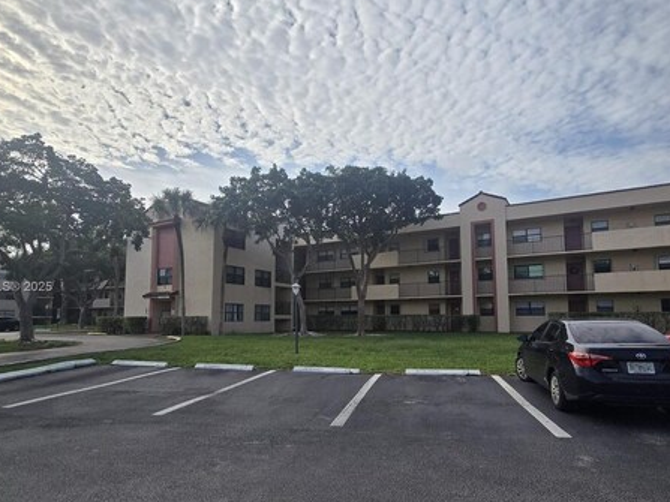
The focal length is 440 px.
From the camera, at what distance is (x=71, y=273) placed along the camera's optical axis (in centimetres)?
4184

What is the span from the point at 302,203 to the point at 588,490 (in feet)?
81.2

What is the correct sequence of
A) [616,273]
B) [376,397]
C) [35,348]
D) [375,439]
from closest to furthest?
[375,439], [376,397], [35,348], [616,273]

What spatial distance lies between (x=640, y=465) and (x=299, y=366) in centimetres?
890

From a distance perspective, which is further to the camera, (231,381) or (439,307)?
(439,307)

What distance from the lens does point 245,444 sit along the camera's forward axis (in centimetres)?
525

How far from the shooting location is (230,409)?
23.5ft

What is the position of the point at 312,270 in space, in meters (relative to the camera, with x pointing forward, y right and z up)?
(39.23, -2.01, -1.88)

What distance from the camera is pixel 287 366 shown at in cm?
1217

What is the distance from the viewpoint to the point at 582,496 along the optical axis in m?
3.60

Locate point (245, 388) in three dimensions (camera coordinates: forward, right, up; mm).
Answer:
(9090, -1915, -2960)

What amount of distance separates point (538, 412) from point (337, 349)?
1115cm

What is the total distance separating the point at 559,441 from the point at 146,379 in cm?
929

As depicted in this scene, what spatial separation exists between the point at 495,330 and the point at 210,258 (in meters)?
20.9

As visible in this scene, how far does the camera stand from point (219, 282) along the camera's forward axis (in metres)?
31.7

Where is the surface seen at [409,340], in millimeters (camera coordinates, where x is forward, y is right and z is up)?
(22405, 3924, -4757)

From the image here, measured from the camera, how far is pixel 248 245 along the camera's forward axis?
35.7m

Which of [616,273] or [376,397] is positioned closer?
[376,397]

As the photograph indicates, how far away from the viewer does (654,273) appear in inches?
971

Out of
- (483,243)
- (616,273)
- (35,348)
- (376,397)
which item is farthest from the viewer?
(483,243)

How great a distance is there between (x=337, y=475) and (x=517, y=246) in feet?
95.8

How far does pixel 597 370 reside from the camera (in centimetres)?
599

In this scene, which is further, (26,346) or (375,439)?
(26,346)
